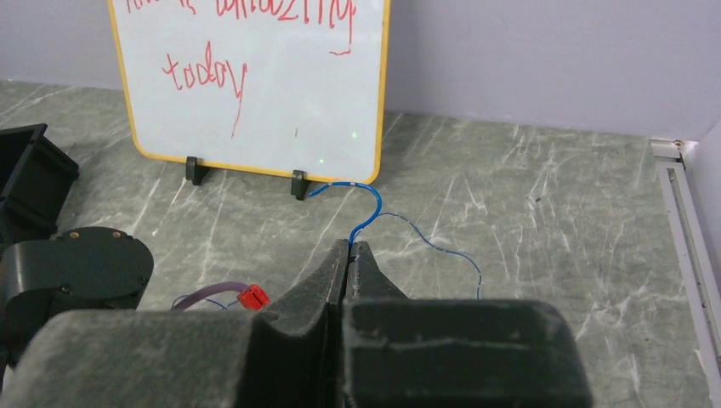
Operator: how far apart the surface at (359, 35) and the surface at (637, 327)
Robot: 400 mm
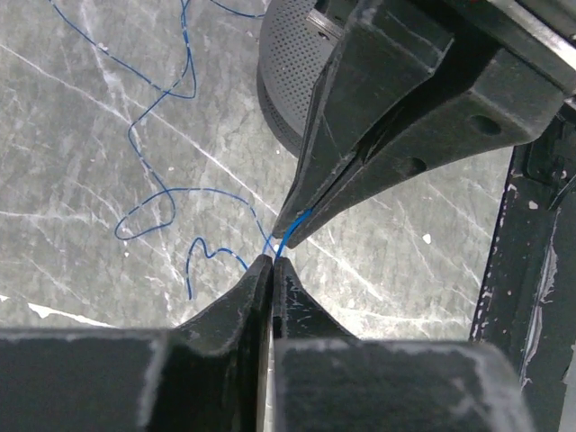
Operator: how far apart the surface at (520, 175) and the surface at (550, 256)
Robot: 94 mm
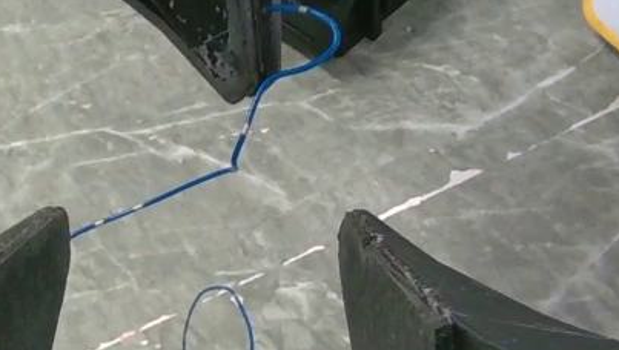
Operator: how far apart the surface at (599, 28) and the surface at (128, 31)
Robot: 358 mm
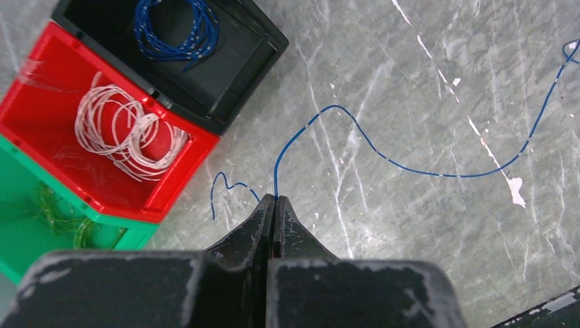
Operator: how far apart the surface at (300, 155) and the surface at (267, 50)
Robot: 115 mm
